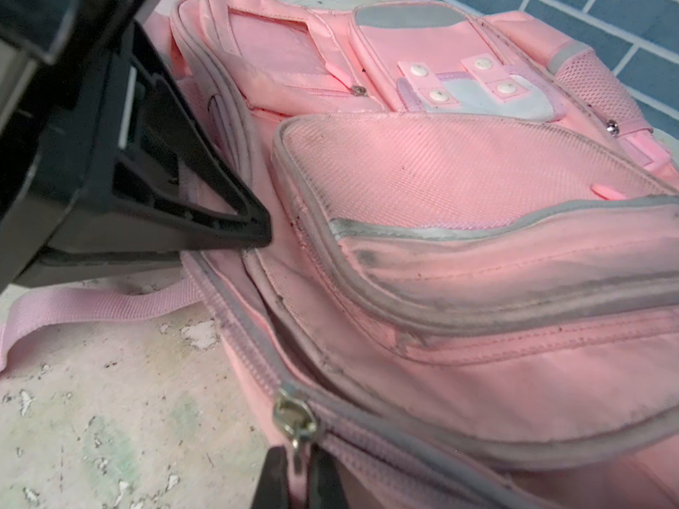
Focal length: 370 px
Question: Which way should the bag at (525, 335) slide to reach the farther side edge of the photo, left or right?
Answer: left

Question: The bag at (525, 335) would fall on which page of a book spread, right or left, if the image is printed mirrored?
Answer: left

